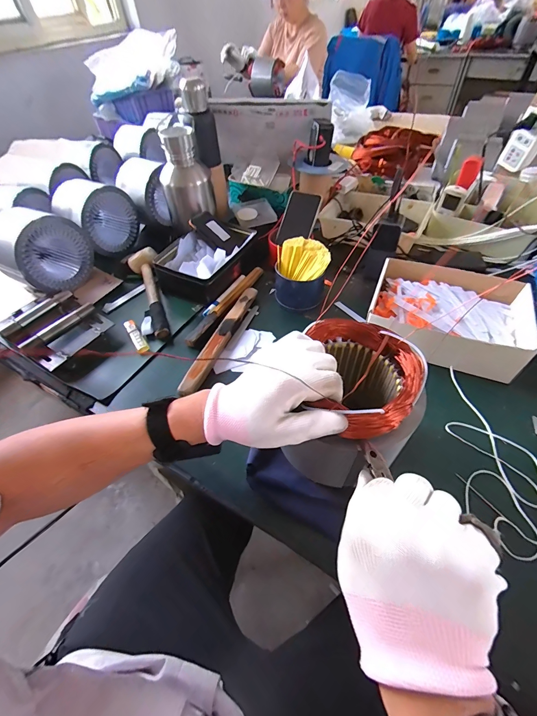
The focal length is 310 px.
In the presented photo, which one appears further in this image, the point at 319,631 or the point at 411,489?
the point at 319,631

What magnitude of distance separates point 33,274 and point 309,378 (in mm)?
636

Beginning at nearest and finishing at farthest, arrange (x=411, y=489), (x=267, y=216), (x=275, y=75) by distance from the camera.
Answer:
(x=411, y=489) < (x=267, y=216) < (x=275, y=75)

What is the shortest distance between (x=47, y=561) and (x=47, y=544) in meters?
0.050

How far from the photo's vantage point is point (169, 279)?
0.684 m

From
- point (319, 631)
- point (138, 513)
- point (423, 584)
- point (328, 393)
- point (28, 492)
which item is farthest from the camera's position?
point (138, 513)

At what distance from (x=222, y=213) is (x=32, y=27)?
154.5 cm

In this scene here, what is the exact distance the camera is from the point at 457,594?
17.0 cm

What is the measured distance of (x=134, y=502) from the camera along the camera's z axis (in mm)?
1144

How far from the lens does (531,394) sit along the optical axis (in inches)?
19.31

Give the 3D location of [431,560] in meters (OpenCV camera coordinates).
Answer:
(0.091, 0.113, 0.174)

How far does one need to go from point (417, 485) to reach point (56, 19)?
241.1 centimetres

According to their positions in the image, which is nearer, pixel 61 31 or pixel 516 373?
pixel 516 373

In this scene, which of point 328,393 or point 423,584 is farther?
point 328,393

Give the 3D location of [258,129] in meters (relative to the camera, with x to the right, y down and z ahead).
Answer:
(-0.027, -0.602, 0.821)

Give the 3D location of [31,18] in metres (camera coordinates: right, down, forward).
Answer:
(-1.072, -1.540, 1.415)

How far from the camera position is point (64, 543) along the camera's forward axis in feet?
3.426

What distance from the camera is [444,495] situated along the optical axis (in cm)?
21.7

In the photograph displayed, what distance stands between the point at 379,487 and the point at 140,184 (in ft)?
2.998

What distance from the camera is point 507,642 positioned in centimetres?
36.3

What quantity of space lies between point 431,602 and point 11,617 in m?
1.272

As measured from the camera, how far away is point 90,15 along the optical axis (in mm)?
1698

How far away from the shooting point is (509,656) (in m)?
0.355
